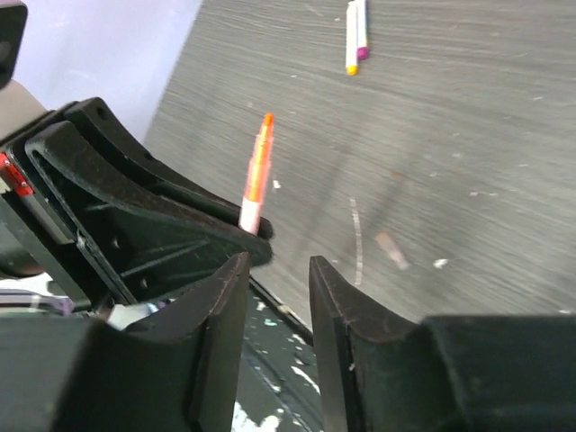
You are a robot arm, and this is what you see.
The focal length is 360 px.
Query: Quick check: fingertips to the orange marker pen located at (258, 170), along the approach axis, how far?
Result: roughly 4.6 cm
